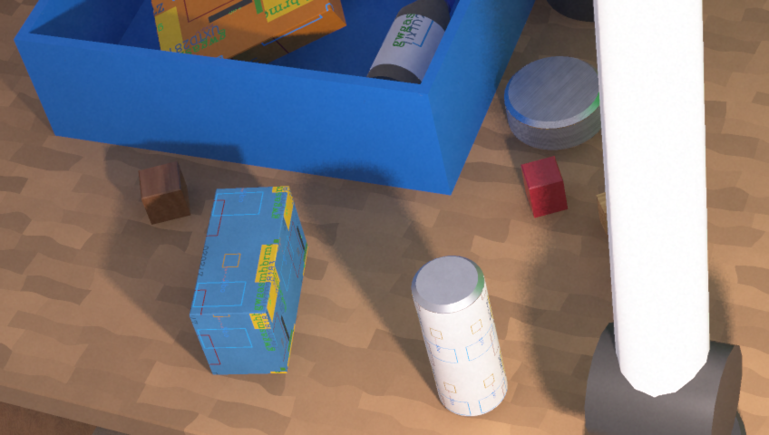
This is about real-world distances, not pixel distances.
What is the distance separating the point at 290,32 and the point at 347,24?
0.449 feet

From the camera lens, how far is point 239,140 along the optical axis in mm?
1703

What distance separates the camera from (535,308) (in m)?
1.56

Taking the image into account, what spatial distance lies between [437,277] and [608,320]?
7.20 inches

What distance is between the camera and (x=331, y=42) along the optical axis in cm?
180.6

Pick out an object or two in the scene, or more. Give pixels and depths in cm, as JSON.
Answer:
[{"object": "block", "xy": [544, 187], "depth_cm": 160.1}]

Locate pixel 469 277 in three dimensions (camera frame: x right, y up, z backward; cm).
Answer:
(6.0, -4.3, -142.1)

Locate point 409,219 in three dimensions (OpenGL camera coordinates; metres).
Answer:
(0.021, -0.002, -1.650)

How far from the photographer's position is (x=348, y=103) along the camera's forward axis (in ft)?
5.30

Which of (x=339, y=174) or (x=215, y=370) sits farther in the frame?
(x=339, y=174)

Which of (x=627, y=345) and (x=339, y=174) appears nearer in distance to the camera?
(x=627, y=345)

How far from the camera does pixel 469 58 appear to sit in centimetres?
165.2

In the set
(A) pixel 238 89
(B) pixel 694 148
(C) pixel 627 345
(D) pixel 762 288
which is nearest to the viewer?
(B) pixel 694 148

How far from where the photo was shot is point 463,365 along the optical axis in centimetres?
145.4

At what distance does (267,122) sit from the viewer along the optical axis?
1.67m

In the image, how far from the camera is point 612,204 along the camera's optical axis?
1.25 m

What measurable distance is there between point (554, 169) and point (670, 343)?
1.081 ft

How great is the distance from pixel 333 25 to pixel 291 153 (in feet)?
0.38
